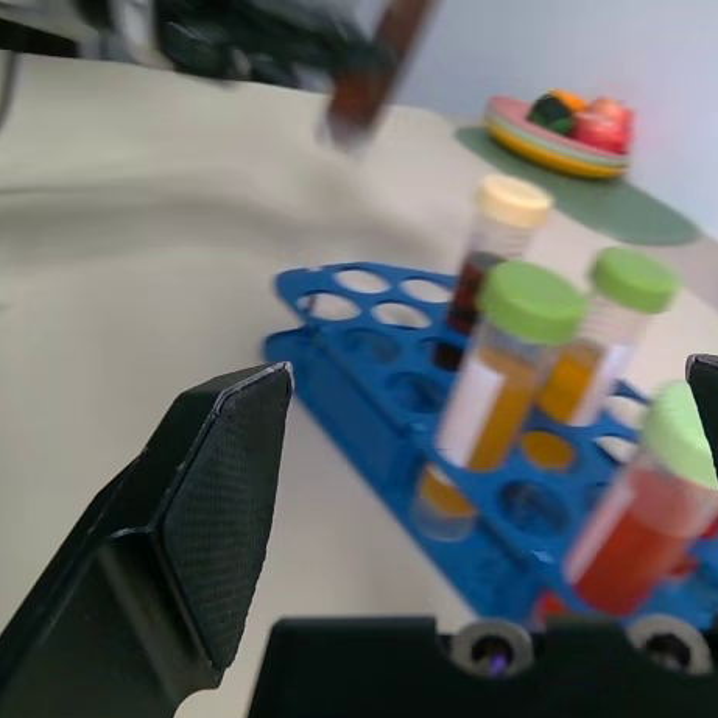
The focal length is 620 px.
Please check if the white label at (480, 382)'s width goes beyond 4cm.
Nope.
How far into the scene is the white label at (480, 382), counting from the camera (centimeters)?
Somewhere near 21.8cm.
